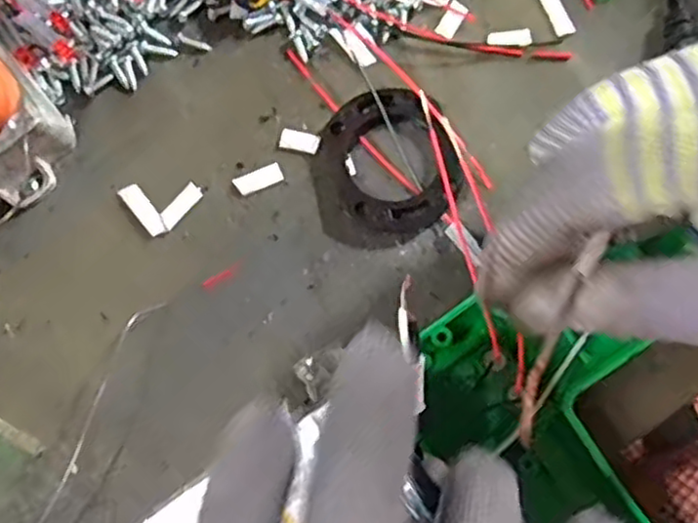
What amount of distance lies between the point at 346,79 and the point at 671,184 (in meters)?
0.154

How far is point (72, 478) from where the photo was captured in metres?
0.260

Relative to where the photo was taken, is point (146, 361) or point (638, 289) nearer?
point (638, 289)

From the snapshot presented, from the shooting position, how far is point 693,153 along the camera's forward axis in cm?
15.7

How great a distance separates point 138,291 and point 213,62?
0.324ft

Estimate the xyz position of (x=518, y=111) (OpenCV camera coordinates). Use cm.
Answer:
(6.8, -6.0, 27.5)

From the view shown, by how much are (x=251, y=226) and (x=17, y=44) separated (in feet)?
0.390

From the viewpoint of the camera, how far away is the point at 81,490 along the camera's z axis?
0.259 meters

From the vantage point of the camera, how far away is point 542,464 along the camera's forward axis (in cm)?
24.3

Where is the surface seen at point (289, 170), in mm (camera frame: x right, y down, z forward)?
(-24, -37, 278)

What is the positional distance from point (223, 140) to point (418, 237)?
0.291 feet

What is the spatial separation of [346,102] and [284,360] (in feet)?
0.344

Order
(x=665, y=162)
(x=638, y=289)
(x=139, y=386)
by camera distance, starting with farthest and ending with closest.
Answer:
(x=139, y=386), (x=638, y=289), (x=665, y=162)

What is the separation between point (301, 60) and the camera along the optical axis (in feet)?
0.934

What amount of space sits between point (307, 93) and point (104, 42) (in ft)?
0.284

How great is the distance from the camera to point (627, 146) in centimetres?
16.4

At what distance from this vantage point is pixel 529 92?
10.86 inches

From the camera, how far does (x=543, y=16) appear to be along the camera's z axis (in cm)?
28.2

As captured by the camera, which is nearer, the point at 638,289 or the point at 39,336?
the point at 638,289

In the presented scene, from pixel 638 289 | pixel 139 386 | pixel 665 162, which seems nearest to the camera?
pixel 665 162

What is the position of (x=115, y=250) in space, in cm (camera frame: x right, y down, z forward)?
(-9.2, -0.5, 27.3)

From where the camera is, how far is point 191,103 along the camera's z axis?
11.17 inches
